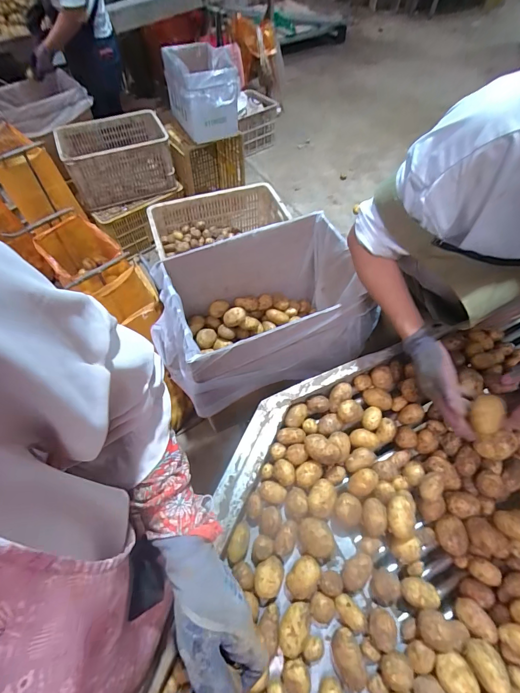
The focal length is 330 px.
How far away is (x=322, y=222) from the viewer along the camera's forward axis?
792 mm

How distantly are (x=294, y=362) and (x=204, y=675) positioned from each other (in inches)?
19.49

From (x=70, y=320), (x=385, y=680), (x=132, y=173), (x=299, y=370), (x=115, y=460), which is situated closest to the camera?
(x=70, y=320)

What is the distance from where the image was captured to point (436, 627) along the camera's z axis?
0.438m

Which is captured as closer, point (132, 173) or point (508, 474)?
point (508, 474)

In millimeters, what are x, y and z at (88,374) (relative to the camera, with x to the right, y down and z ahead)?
(-101, 17, 194)

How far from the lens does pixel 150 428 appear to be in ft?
1.063

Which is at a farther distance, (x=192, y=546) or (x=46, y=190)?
(x=46, y=190)

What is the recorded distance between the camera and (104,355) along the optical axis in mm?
211

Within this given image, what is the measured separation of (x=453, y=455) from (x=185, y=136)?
191.1 centimetres

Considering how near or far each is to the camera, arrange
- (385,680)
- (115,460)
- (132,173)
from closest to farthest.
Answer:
(115,460) → (385,680) → (132,173)

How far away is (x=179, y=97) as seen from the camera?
1.725 metres

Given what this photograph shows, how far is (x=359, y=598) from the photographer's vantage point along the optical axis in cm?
50.3

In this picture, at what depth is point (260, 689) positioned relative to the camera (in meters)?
0.447

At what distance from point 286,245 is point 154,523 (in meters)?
0.666

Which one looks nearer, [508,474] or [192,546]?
[192,546]

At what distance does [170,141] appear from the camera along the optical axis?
72.76 inches

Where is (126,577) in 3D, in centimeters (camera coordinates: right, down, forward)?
(-10.9, 18.9, 27.2)

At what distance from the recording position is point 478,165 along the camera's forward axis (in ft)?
1.288

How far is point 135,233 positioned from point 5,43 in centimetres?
120.2

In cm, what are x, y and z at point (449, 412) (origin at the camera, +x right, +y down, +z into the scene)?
(28.1, 9.8, 49.4)

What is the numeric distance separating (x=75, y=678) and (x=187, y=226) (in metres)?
1.408

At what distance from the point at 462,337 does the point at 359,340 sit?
20.3 centimetres
